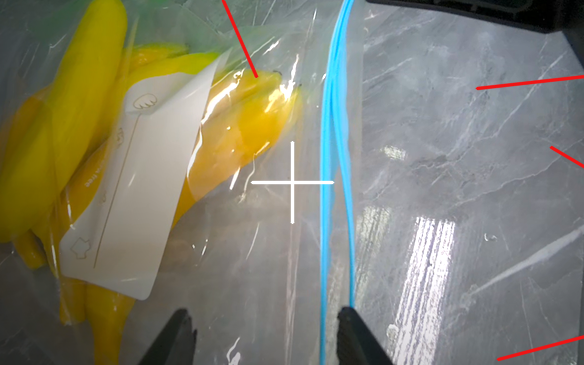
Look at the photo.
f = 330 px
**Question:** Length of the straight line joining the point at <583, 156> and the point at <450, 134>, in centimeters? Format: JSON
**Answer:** {"answer_cm": 11.1}

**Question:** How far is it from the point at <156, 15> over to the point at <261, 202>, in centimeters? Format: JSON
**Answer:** {"answer_cm": 18.9}

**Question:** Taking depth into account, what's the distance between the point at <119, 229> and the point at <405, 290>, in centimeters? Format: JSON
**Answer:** {"answer_cm": 19.6}

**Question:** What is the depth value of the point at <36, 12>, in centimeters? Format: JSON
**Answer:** {"answer_cm": 27.2}

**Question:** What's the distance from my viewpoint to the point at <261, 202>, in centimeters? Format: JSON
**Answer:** {"answer_cm": 25.8}

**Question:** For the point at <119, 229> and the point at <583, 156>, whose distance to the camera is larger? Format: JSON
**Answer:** {"answer": "point at <583, 156>"}

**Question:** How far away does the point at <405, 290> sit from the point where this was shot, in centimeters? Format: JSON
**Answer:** {"answer_cm": 25.6}

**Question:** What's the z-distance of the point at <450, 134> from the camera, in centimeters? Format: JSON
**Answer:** {"answer_cm": 28.7}

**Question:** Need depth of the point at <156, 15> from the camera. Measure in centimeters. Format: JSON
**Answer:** {"answer_cm": 28.3}

